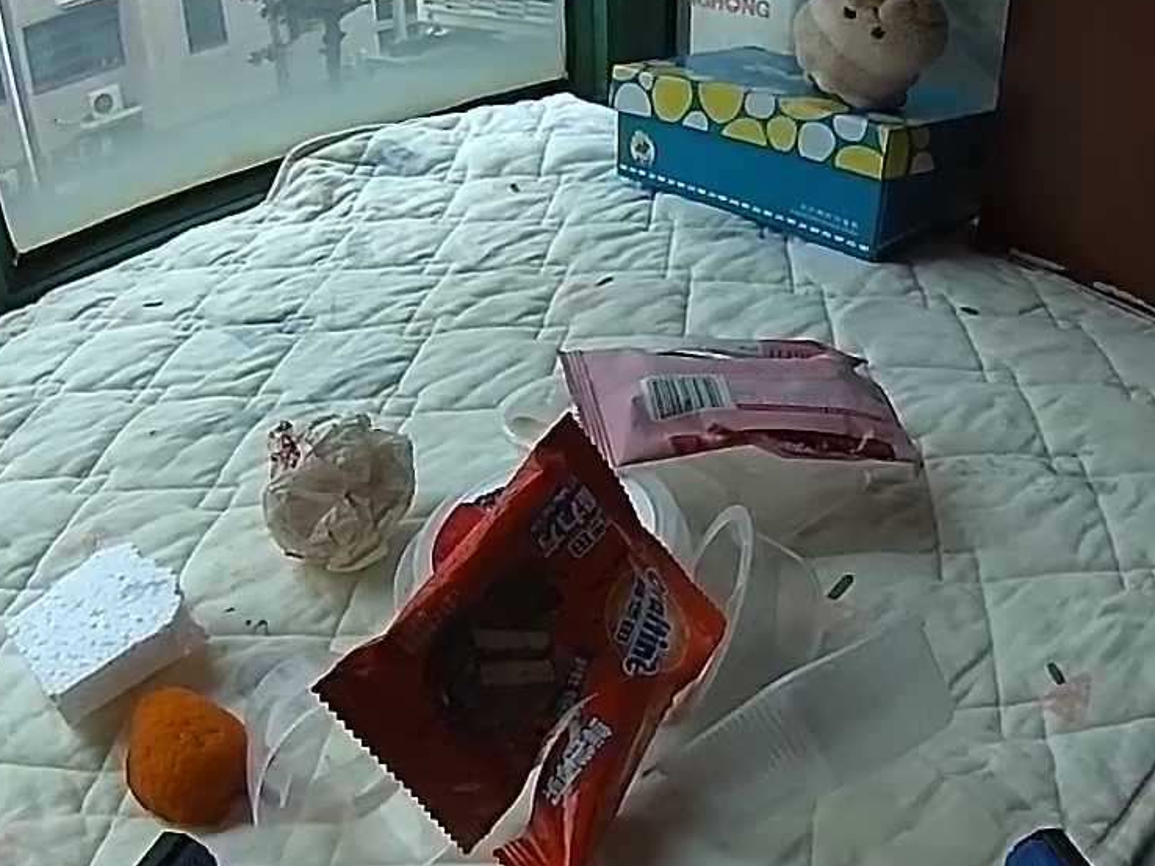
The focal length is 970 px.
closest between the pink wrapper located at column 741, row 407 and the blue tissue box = The pink wrapper.
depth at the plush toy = 46.4 centimetres.
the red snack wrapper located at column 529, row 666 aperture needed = 7.8 centimetres.
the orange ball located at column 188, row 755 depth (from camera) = 26.8 centimetres.
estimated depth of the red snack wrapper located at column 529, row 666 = 25.1 centimetres.
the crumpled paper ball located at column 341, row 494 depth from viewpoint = 33.4 centimetres.
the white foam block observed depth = 30.0 centimetres.
